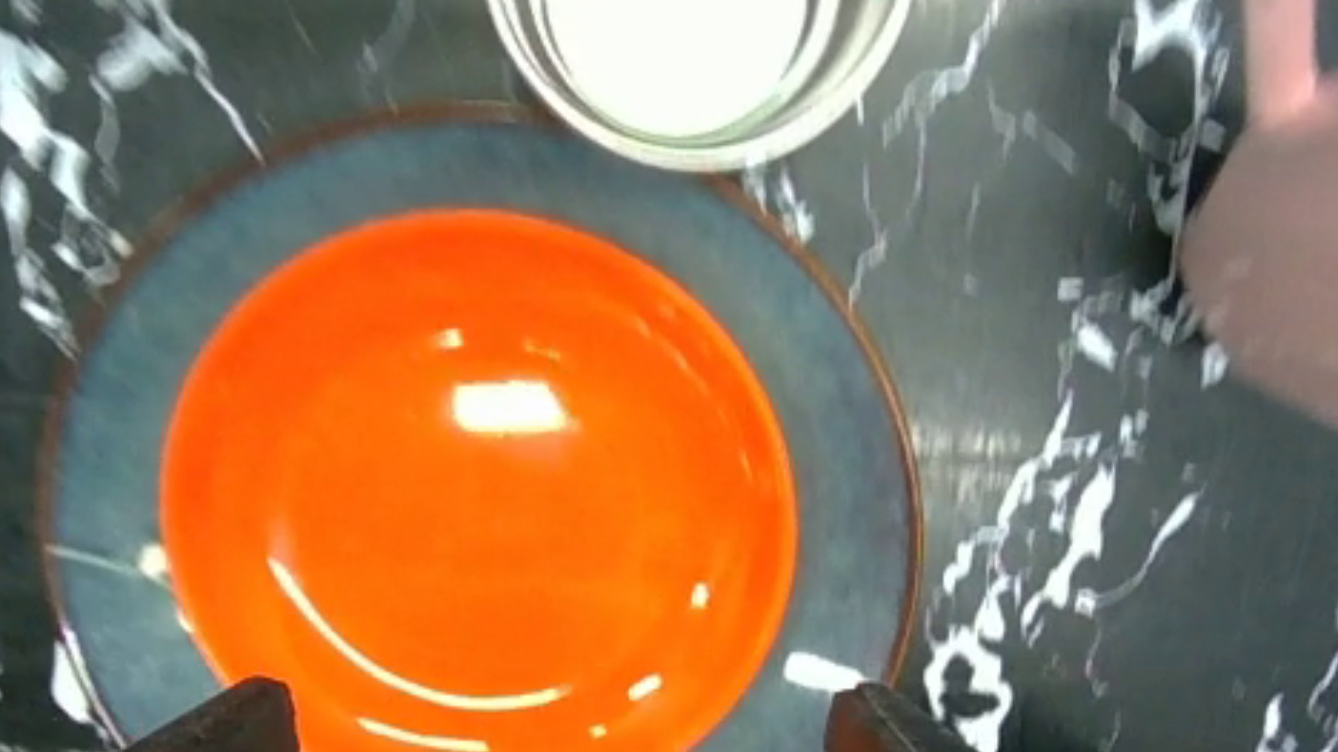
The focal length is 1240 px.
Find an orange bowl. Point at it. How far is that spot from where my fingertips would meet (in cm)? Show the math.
Where the fingertips would meet: at (554, 711), depth ~ 14.9 cm
Orange bowl: at (478, 478), depth ~ 30.8 cm
Ahead = object depth - fingertip depth = 30.8 - 14.9 = 15.9 cm
Right of the fingertips ~ -2.7 cm
Down from the fingertips ~ -3.9 cm
Total distance = sqrt(ahead**2 + right**2 + down**2) = sqrt(15.9**2 + (-2.7)**2 + (-3.9)**2) = 16.6 cm
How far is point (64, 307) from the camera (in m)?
0.315
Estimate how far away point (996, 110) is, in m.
0.302
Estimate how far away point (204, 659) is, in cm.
32.0
